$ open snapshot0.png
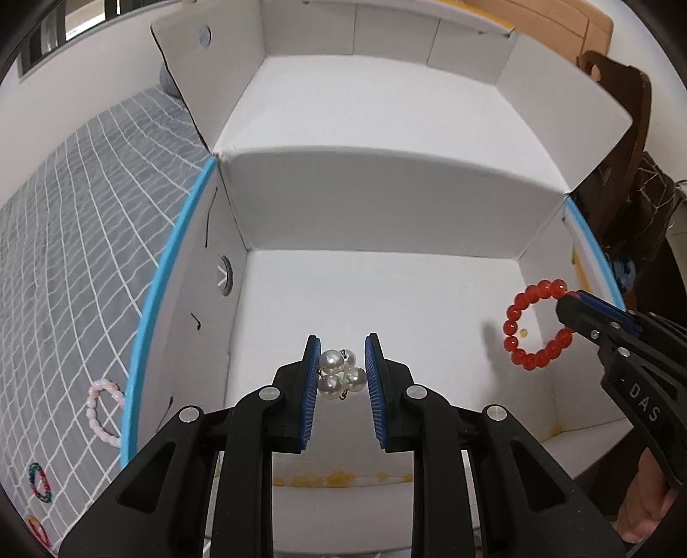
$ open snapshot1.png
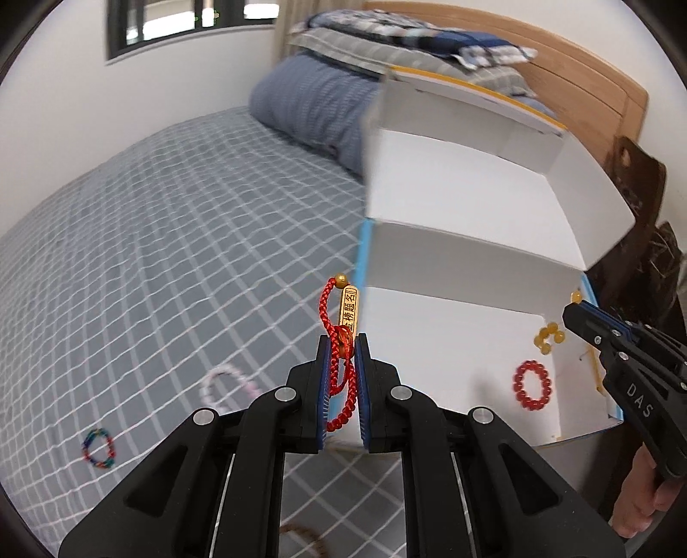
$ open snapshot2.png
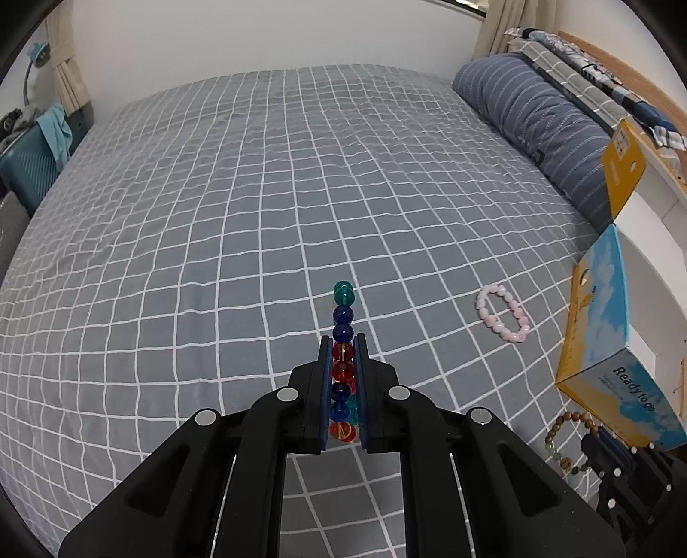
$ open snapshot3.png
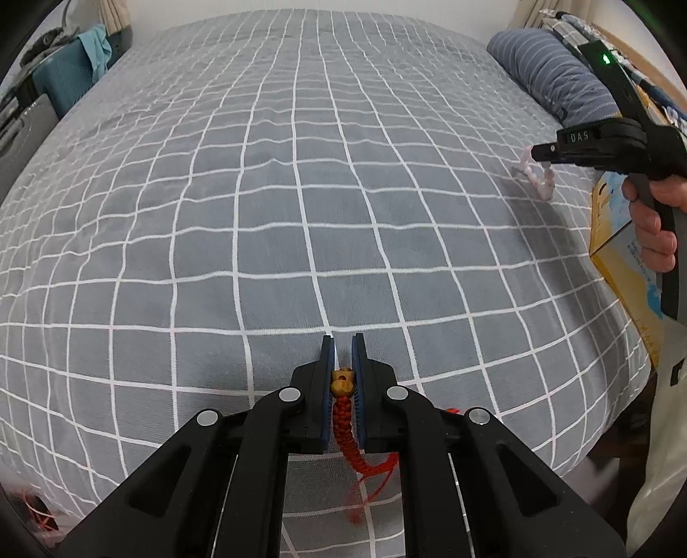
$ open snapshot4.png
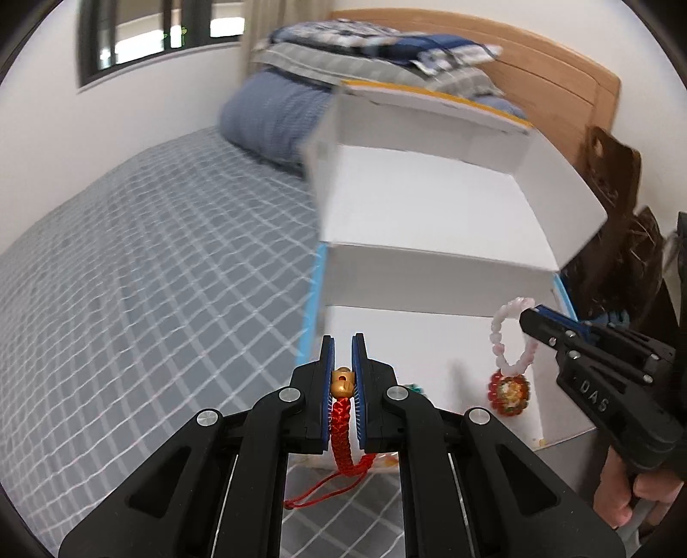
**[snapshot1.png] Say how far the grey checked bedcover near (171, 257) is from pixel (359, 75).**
About 23.8 inches.

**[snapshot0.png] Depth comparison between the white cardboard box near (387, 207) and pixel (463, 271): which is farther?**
Pixel (463, 271) is further away.

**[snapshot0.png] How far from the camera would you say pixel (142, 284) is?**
The depth is 9.4 inches.

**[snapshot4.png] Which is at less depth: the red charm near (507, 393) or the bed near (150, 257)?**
The red charm sits closer.

